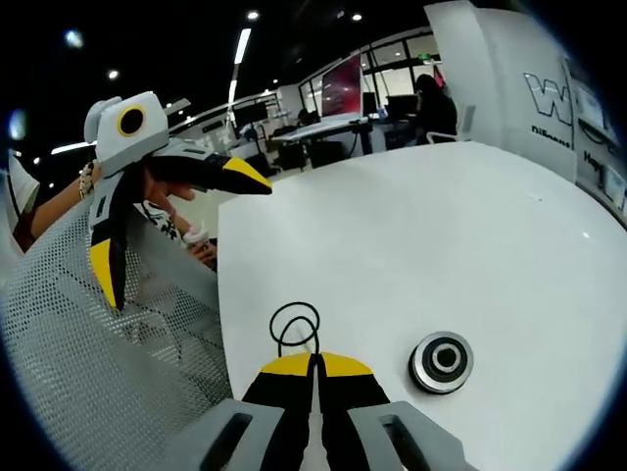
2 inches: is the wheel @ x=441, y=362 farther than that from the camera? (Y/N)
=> Y
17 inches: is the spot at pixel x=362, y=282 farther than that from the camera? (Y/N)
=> N
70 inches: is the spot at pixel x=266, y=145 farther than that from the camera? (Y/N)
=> Y
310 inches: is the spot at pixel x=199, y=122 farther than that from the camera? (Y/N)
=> N
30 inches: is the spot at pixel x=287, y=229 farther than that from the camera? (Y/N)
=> N
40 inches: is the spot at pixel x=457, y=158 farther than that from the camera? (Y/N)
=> N
